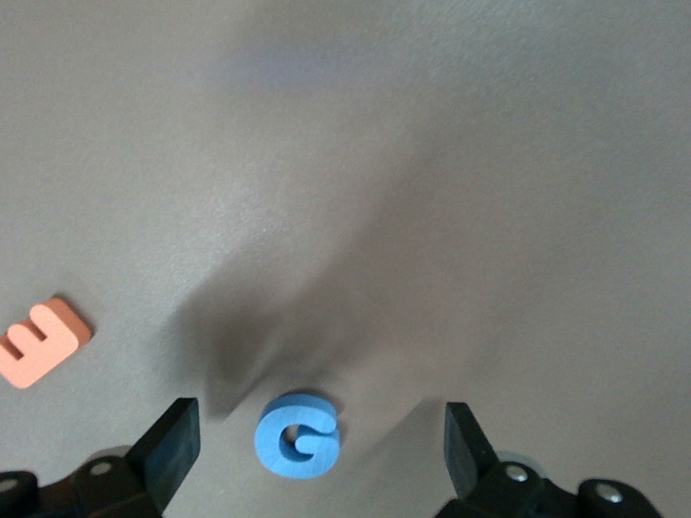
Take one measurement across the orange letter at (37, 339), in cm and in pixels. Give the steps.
Physical span ≈ 1.9 cm
Edge pixels: (22, 321), (57, 365)
Span in the image = √((57 − 22)² + (365 − 321)²) = 56 px
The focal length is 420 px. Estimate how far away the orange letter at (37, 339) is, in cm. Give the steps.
Depth = focal length × physical span / span in the image = 420 × 1.9 / 56 = 14.2 cm
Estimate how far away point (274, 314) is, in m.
0.15
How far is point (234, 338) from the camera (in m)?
0.15
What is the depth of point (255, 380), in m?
0.15
